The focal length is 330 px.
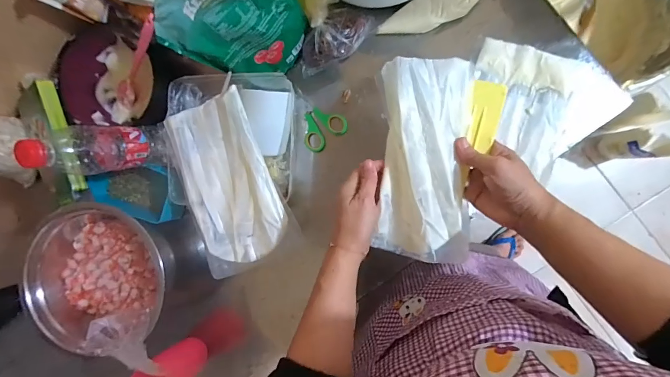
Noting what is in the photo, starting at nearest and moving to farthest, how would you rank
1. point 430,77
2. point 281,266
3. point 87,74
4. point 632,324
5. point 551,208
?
point 632,324
point 551,208
point 430,77
point 87,74
point 281,266

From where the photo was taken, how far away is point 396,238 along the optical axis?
1.466 ft

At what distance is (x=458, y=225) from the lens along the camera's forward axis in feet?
1.329

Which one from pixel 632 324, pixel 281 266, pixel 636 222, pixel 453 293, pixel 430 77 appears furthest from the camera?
pixel 636 222

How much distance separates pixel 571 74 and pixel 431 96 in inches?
9.86

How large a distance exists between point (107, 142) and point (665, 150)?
131.5 centimetres

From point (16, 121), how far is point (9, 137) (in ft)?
0.153

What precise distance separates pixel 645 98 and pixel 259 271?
3.768 ft

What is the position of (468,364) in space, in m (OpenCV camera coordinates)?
(0.080, 0.106, 0.200)

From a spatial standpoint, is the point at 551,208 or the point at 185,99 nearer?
the point at 551,208

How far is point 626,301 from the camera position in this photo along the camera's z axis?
275 mm

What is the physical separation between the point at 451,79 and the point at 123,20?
49.8cm

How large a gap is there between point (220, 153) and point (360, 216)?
24.3 cm

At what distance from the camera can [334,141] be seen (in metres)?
0.541

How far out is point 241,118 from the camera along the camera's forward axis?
466mm

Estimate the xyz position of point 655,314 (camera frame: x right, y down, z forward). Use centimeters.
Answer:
(25.1, 9.8, 26.0)

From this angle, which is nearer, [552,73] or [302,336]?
[302,336]

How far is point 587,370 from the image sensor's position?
0.176 metres

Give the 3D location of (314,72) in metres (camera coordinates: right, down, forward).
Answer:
(-0.033, -0.187, 0.536)

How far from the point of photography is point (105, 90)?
0.575m

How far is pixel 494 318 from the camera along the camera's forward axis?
1.122 feet

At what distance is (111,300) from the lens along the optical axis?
55.6cm

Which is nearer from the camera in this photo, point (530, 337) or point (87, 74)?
point (530, 337)
